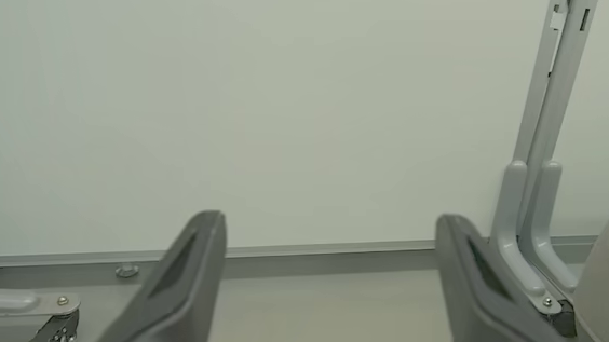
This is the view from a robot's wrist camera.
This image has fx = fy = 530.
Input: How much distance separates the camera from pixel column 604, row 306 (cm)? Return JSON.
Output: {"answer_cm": 66.0}
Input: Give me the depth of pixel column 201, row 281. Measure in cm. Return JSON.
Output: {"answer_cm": 8.9}
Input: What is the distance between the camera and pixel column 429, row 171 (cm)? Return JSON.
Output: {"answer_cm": 89.2}
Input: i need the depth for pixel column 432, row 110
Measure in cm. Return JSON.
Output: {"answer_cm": 84.7}
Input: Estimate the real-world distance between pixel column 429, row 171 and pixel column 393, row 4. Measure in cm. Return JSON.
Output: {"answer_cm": 28.0}
